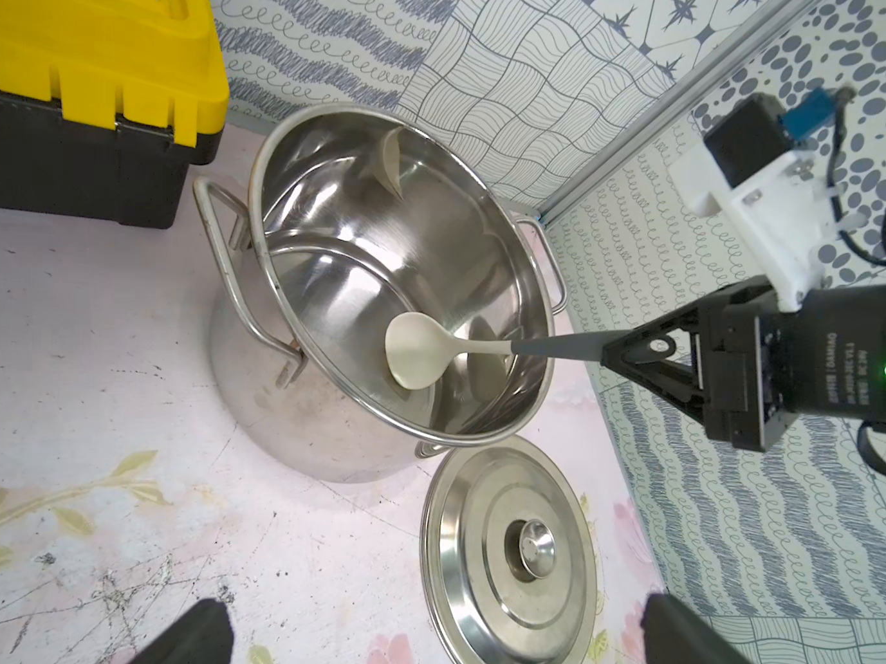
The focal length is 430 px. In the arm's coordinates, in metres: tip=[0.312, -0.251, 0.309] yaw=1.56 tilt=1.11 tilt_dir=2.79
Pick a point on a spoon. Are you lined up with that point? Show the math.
Spoon: pixel (420, 347)
Where the gripper would land if lowered vertically: (204, 640)
Gap right in the picture ≈ 0.142 m
Gap up in the picture ≈ 0.257 m
Picture right, in the arm's axes = (cos(yaw), sin(yaw)) = (cos(1.56), sin(1.56)) = (0.011, 1.000)
Picture up, in the arm's axes = (-sin(yaw), cos(yaw)) = (-1.000, 0.011)
Move = gap right × picture right + gap up × picture up = 0.142 × (0.011, 1.000) + 0.257 × (-1.000, 0.011) = (-0.255, 0.145) m
New position = tip + move = (0.312, -0.251) + (-0.255, 0.145) = (0.057, -0.106) m
Length of the move = √((-0.255)² + 0.145²) = 0.293 m
Lined up (within 0.02 m)? 0.293 ≥ 0.02, so no
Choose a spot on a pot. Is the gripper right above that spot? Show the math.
Pot: pixel (373, 231)
Where the gripper would land if lowered vertically: (204, 640)
Gap right in the picture ≈ 0.068 m
Gap up in the picture ≈ 0.358 m
Picture right, in the arm's axes = (cos(yaw), sin(yaw)) = (cos(1.56), sin(1.56)) = (0.011, 1.000)
Picture up, in the arm's axes = (-sin(yaw), cos(yaw)) = (-1.000, 0.011)
Move = gap right × picture right + gap up × picture up = 0.068 × (0.011, 1.000) + 0.358 × (-1.000, 0.011) = (-0.357, 0.072) m
New position = tip + move = (0.312, -0.251) + (-0.357, 0.072) = (-0.045, -0.179) m
Length of the move = √((-0.357)² + 0.072²) = 0.364 m
Lined up (within 0.02 m)? 0.364 ≥ 0.02, so no
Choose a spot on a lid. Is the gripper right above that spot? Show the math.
Lid: pixel (510, 585)
Where the gripper would land if lowered vertically: (204, 640)
Gap right in the picture ≈ 0.282 m
Gap up in the picture ≈ 0.048 m
Picture right, in the arm's axes = (cos(yaw), sin(yaw)) = (cos(1.56), sin(1.56)) = (0.011, 1.000)
Picture up, in the arm's axes = (-sin(yaw), cos(yaw)) = (-1.000, 0.011)
Move = gap right × picture right + gap up × picture up = 0.282 × (0.011, 1.000) + 0.048 × (-1.000, 0.011) = (-0.045, 0.283) m
New position = tip + move = (0.312, -0.251) + (-0.045, 0.283) = (0.267, 0.032) m
Length of the move = √((-0.045)² + 0.283²) = 0.287 m
Lined up (within 0.02 m)? 0.287 ≥ 0.02, so no
